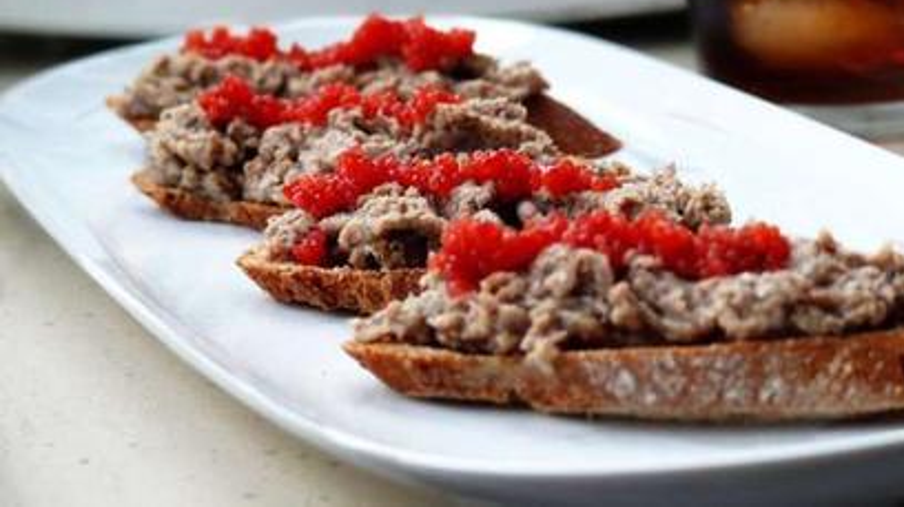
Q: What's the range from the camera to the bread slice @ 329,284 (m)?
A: 0.51
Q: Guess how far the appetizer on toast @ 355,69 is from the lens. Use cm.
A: 65
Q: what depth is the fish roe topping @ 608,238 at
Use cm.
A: 46
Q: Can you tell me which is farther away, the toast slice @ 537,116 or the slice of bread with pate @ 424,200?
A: toast slice
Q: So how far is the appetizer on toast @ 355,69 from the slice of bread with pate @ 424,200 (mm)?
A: 134
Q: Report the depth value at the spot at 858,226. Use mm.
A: 536
